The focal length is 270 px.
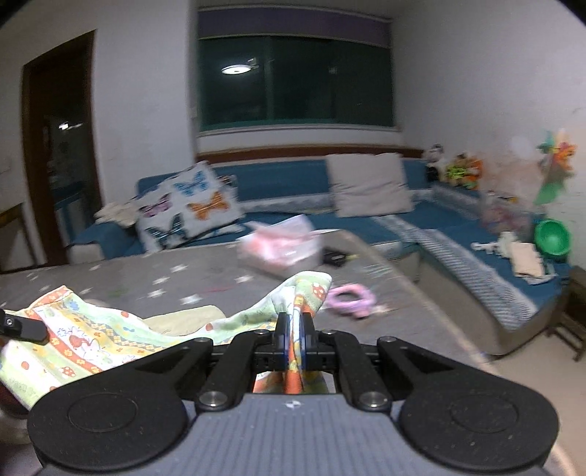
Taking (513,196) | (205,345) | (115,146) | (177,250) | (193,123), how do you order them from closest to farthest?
(205,345), (177,250), (513,196), (115,146), (193,123)

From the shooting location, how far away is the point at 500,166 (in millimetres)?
1418

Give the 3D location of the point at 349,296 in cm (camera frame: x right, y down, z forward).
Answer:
(8.1, 6.1, 38.4)

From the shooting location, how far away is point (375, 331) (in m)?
0.32

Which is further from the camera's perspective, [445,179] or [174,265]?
[445,179]

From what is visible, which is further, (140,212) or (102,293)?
(140,212)

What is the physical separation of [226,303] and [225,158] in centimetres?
189.7

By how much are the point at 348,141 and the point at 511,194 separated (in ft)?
5.34

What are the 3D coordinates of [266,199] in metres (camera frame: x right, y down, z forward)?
(-0.188, -0.377, 1.876)

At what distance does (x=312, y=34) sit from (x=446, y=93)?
1.45m

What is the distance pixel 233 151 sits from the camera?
2.07 meters

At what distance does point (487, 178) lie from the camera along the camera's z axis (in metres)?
1.57

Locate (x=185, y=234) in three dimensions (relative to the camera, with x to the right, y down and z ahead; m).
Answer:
(-0.602, -0.105, 1.442)

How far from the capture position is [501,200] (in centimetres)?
126.3

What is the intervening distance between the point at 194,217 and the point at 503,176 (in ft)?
6.74

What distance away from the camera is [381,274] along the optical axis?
1.482 ft

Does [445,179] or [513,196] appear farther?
[445,179]

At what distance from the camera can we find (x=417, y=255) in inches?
56.51

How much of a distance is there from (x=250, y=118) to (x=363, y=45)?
1520 millimetres

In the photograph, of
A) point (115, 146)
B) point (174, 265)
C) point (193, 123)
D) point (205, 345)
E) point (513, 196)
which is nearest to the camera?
point (205, 345)

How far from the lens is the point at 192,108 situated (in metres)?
1.83

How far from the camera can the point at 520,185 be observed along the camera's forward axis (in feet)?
4.18

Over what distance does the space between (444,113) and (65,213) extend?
409.7cm
